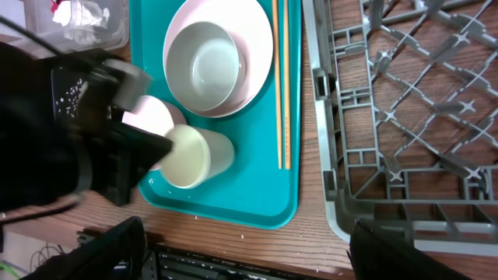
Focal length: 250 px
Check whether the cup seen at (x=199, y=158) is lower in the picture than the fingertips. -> No
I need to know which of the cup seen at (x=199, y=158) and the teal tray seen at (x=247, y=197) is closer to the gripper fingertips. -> The cup
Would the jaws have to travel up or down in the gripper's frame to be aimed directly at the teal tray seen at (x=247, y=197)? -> Down
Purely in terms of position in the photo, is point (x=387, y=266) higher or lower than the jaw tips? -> Lower
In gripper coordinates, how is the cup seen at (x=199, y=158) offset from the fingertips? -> Left 0.058 m, down 0.076 m and forward 0.193 m
